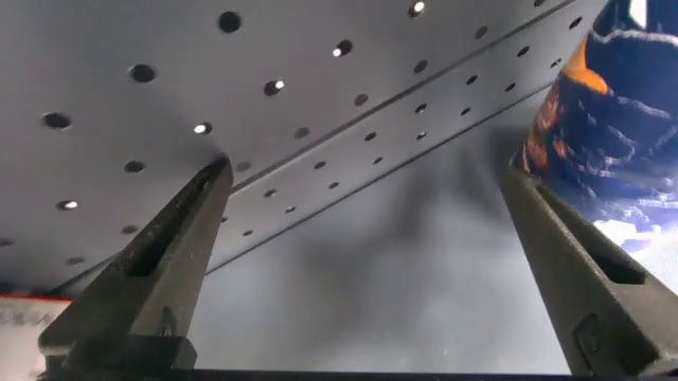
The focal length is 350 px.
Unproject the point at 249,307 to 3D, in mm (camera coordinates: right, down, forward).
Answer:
(-45, 57, 174)

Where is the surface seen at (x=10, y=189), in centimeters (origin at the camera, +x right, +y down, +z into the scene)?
(-9.2, -0.1, 9.5)

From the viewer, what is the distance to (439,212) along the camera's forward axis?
0.552 ft

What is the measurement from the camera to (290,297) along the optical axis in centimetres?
17.1

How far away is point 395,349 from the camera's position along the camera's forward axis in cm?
15.3

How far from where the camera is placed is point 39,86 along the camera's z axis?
7.8cm

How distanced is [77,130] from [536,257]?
0.132 metres

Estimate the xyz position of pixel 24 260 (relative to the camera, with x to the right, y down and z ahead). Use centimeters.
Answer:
(-10.9, 2.3, 11.8)

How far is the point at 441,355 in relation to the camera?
0.149 meters

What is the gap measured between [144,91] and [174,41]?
0.052 feet

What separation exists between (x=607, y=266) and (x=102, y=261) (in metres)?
0.168

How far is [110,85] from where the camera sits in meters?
0.085

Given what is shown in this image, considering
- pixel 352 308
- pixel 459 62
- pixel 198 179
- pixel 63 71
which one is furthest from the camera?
pixel 352 308

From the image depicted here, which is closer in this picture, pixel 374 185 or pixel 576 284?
pixel 576 284

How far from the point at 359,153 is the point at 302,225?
0.053 m

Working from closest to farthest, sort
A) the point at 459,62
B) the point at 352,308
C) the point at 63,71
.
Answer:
the point at 63,71
the point at 459,62
the point at 352,308

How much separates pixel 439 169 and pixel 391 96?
0.056 m

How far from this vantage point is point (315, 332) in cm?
16.3

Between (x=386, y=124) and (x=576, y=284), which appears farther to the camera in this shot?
(x=386, y=124)

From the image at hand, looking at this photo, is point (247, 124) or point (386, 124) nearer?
point (247, 124)

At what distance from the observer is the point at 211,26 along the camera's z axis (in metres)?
0.085

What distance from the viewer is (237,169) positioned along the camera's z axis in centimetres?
12.8

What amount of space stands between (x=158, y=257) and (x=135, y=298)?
16 mm
